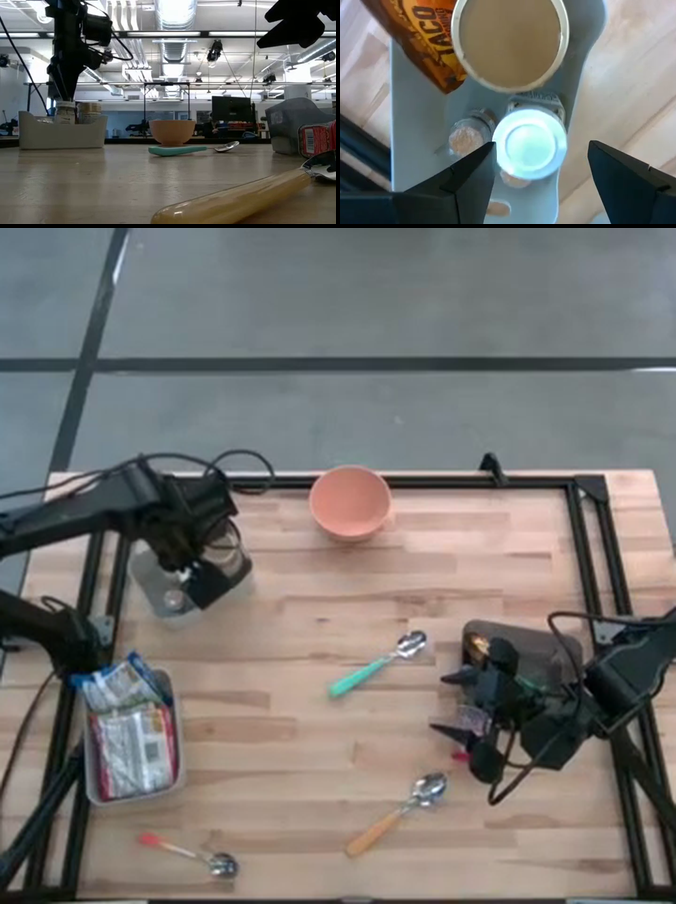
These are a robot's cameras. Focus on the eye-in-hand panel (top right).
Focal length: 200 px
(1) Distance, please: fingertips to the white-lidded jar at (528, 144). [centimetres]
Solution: 1.3 cm
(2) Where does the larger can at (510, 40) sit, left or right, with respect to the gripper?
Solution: left
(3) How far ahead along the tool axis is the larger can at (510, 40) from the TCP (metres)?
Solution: 0.010 m
